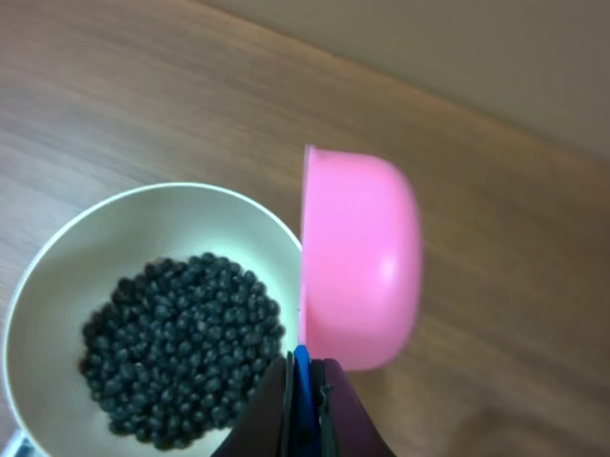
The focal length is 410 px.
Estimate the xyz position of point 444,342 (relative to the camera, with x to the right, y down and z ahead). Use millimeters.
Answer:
(113, 92, 332)

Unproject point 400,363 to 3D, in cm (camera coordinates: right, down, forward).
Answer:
(7.5, 10.6, 32.3)

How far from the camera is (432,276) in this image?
355 millimetres

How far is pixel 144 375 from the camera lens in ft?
0.820

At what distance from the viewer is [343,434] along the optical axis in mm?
61

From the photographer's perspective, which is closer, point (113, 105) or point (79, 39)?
point (113, 105)

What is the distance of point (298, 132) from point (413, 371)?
0.792 feet

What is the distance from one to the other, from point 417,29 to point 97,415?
1.346 ft

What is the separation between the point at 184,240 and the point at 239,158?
125 millimetres

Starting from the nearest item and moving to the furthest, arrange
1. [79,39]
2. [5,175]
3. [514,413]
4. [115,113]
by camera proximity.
[514,413]
[5,175]
[115,113]
[79,39]

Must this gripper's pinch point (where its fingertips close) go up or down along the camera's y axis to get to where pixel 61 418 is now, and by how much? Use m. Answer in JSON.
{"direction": "down", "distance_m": 0.067}

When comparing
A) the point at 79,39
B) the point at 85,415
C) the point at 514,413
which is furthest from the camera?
the point at 79,39

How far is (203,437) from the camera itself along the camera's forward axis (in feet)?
0.810

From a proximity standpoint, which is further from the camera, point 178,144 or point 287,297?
point 178,144

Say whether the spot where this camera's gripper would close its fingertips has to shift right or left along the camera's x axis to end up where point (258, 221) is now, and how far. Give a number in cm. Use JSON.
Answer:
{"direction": "left", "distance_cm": 2.9}

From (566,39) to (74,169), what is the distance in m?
0.444

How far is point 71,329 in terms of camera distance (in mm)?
254

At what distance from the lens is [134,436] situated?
0.241 m

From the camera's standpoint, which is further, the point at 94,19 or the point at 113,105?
the point at 94,19

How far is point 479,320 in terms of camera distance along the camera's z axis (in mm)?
342

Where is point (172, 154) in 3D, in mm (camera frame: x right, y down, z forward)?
(-124, -69, 385)

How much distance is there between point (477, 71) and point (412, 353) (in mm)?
280

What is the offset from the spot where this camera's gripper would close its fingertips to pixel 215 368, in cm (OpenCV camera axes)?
(-5.6, 5.3, 16.1)

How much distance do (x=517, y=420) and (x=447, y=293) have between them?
10.7cm

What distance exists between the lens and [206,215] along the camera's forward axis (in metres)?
0.275

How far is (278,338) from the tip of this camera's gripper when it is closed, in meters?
0.186

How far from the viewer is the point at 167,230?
28.3 cm
